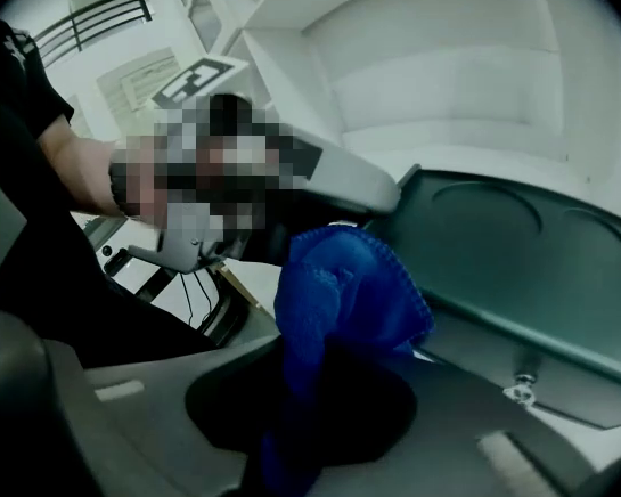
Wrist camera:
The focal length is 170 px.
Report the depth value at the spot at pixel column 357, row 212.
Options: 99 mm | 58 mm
99 mm

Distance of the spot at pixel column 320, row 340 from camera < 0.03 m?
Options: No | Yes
No

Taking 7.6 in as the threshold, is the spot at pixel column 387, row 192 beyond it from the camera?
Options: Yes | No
No

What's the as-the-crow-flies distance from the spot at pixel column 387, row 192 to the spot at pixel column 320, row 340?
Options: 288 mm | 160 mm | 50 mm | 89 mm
89 mm

